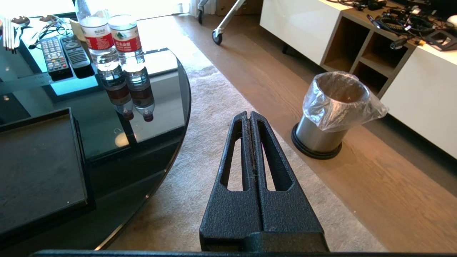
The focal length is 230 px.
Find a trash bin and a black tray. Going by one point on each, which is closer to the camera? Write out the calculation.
Trash bin: pixel (332, 114), depth ~ 79.2 cm
Black tray: pixel (35, 167), depth ~ 37.8 cm
Comparison: 37.8 < 79.2
Answer: black tray
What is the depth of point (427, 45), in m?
0.888
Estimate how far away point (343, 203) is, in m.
0.878
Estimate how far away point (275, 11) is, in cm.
149.8
